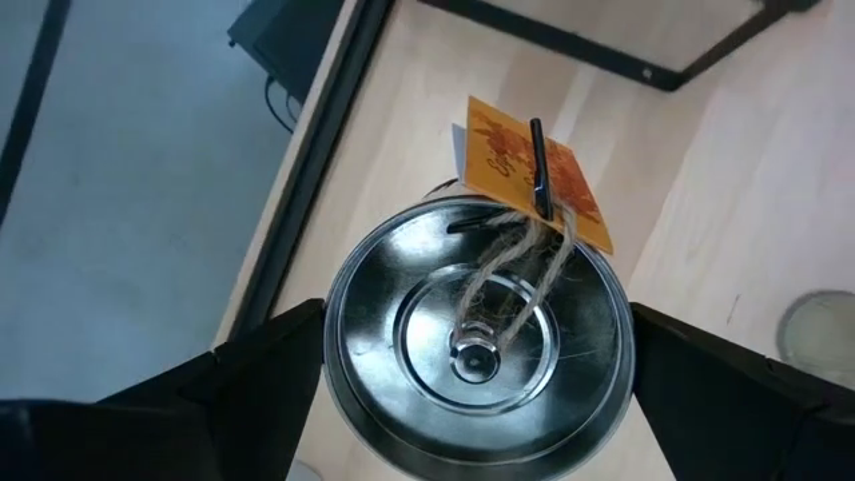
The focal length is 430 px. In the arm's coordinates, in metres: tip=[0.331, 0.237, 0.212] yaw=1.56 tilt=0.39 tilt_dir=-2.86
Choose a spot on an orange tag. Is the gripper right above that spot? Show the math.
Orange tag: at (500, 151)
Going straight down, the gripper lands at: (471, 320)
Offset right in the image ≈ 0.007 m
Offset up in the image ≈ 0.040 m
Image right, in the arm's axes = (cos(yaw), sin(yaw)) = (cos(1.56), sin(1.56)) = (0.011, 1.000)
Image up, in the arm's axes = (-sin(yaw), cos(yaw)) = (-1.000, 0.011)
Move = offset right · image right + offset up · image up = 0.007 · (0.011, 1.000) + 0.040 · (-1.000, 0.011) = (-0.040, 0.007) m
Goal = tip + move = (0.331, 0.237) + (-0.040, 0.007) = (0.291, 0.244) m
Distance to move = √((-0.040)² + 0.007²) = 0.041 m
Lined up (within 0.02 m)? 0.041 ≥ 0.02, so no
